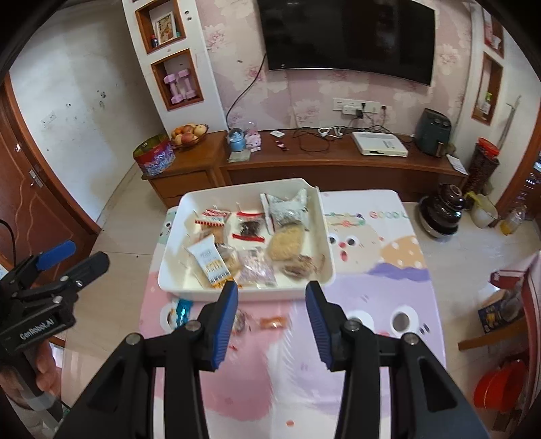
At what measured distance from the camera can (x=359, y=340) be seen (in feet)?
0.206

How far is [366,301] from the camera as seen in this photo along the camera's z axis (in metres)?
0.349

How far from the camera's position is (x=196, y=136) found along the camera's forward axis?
1094 mm

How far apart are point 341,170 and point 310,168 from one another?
0.188 meters

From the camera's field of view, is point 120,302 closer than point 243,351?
No

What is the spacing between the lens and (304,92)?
3.573ft

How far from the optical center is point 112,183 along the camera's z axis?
1.737 m

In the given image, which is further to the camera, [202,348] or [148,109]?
[148,109]

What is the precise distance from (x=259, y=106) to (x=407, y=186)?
44.23 inches

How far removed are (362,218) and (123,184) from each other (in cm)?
242.6

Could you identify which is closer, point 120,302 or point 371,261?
point 371,261

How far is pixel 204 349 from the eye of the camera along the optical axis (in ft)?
0.222

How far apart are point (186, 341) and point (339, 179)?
125.9 centimetres

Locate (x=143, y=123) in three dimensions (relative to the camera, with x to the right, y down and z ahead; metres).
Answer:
(-1.676, -1.437, 2.062)

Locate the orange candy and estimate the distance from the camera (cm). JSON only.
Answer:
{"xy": [273, 321], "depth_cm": 34.1}

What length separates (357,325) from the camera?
7.1 centimetres

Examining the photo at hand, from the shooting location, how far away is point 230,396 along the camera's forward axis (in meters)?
0.275

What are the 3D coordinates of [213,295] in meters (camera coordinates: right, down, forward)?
(-0.101, 0.110, 0.337)
